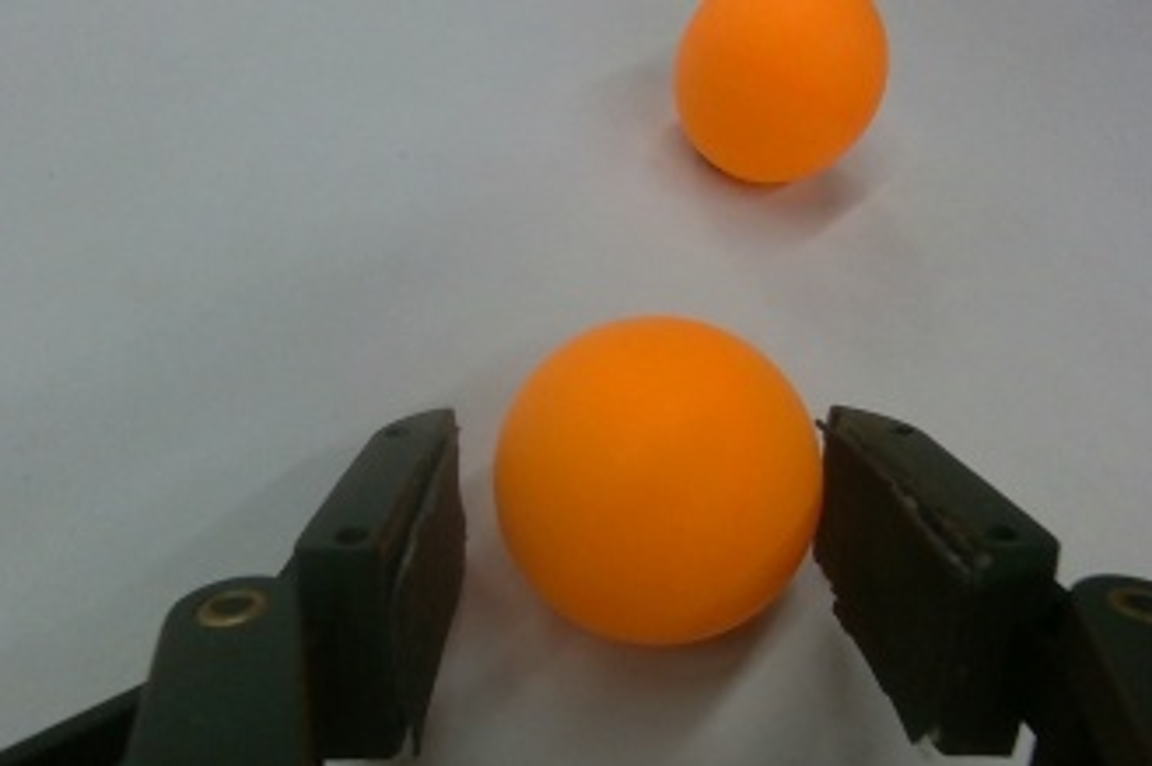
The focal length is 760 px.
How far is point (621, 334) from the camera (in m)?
0.08
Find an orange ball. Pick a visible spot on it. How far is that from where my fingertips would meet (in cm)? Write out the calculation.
Where the fingertips would meet: pixel (632, 470), depth: about 11.4 cm
Orange ball: pixel (656, 456), depth: about 7.9 cm
Forward = object depth - fingertip depth = 7.9 - 11.4 = -3.5 cm
Right of the fingertips: about 0.0 cm
Down from the fingertips: about -0.4 cm
Straight-line distance = sqrt(forward^2 + right^2 + down^2) = sqrt((-3.5)^2 + 0.0^2 + (-0.4)^2) = 3.5 cm
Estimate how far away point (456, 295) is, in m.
0.13
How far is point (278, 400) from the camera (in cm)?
11.8
